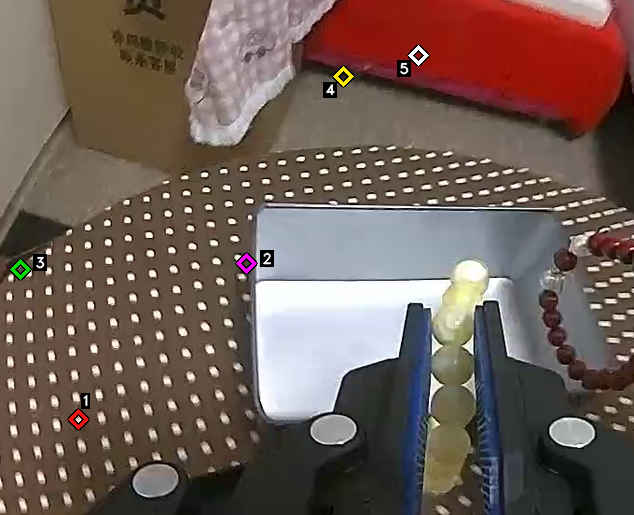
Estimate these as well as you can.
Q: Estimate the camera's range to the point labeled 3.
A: The point labeled 3 sits about 0.288 meters away.
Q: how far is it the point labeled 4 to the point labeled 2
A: About 1.240 meters.
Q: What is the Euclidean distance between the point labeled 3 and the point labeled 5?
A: Around 1.177 meters, point to point.
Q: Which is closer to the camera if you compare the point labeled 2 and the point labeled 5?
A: That would be the point labeled 2.
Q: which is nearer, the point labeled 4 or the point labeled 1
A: Should be the point labeled 1.
